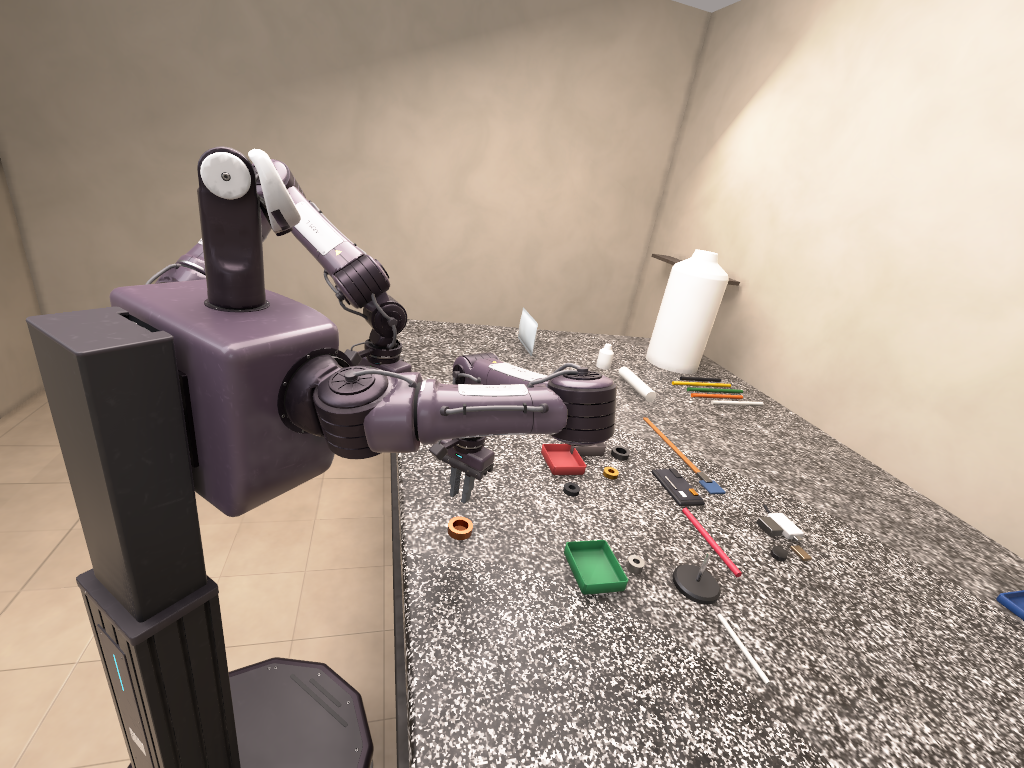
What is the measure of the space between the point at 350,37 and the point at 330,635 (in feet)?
9.263

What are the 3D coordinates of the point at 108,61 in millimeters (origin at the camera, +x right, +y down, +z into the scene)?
(-1960, -1567, 2276)

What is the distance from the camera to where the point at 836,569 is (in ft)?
3.753

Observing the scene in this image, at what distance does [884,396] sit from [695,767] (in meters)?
1.650

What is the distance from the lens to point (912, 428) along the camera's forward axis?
1.673 m

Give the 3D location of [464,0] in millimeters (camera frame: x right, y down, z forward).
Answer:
(-254, -2048, 2502)

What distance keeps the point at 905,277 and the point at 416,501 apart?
1.895m

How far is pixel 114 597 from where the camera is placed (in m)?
0.661

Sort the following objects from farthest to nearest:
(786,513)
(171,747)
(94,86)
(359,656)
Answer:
(94,86)
(359,656)
(786,513)
(171,747)

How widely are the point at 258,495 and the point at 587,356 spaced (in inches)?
71.25

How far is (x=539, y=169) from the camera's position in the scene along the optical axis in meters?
2.964

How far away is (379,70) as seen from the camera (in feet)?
8.354

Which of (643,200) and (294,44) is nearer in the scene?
(294,44)

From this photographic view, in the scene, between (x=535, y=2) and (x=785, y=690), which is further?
(x=535, y=2)

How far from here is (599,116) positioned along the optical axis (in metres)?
2.912

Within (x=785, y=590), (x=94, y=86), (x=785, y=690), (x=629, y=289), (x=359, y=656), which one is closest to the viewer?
(x=785, y=690)

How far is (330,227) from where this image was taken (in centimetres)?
84.3

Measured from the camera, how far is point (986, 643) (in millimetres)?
1003

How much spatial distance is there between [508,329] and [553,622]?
1.758 metres

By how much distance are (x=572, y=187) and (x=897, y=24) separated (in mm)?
1671

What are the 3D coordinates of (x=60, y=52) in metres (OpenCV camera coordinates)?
(-2.142, -1.573, 2.223)

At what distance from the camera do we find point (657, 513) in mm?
1234

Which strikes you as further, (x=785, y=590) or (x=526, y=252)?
(x=526, y=252)
